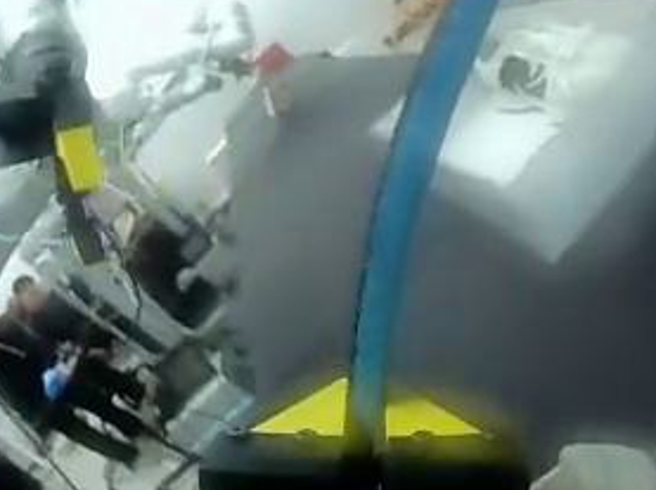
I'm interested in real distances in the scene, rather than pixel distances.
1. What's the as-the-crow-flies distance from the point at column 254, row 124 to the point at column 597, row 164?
2290 mm.
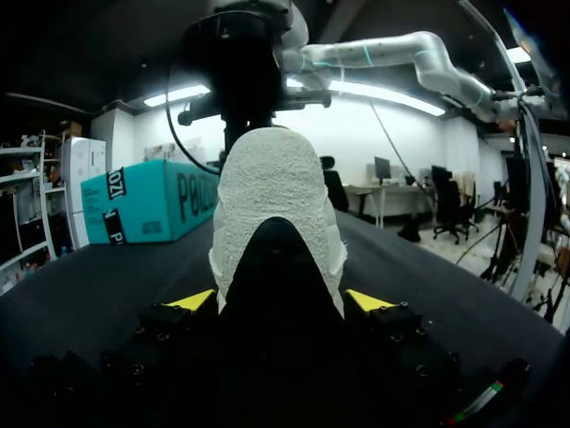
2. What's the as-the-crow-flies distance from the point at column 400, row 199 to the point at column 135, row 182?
4170 mm.
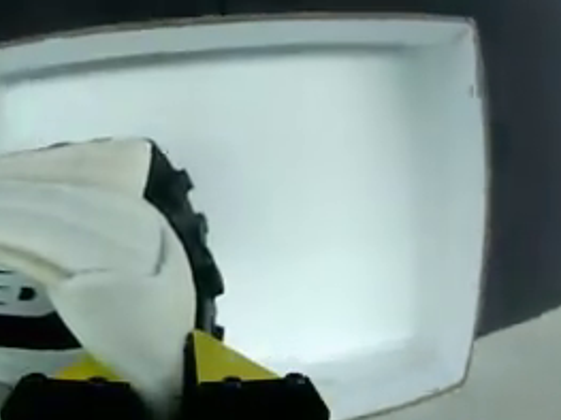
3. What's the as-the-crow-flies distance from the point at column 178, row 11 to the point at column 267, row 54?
84 mm.
